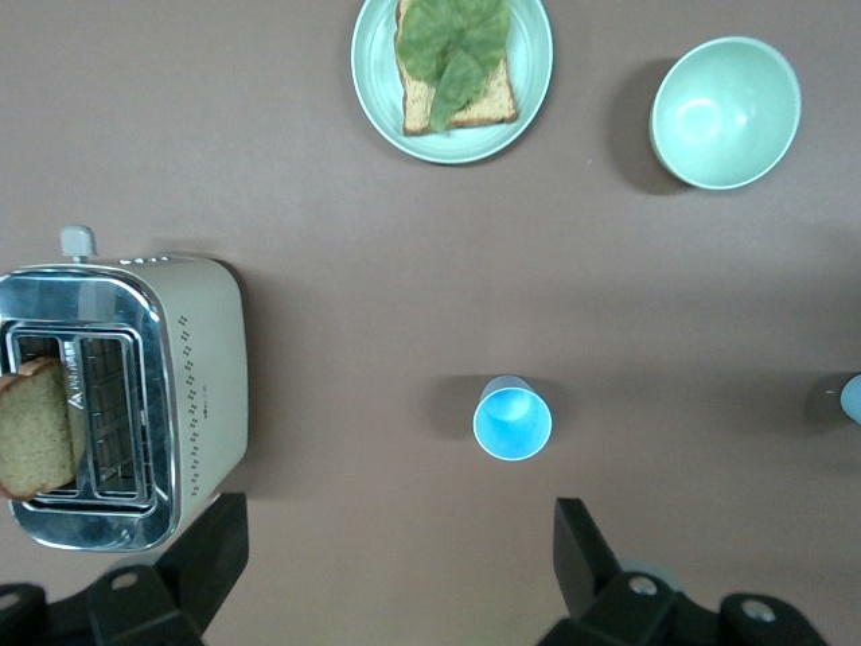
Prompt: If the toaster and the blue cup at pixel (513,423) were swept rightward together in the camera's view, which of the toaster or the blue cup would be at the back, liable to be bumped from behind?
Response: the toaster

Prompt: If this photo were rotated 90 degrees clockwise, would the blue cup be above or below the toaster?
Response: below

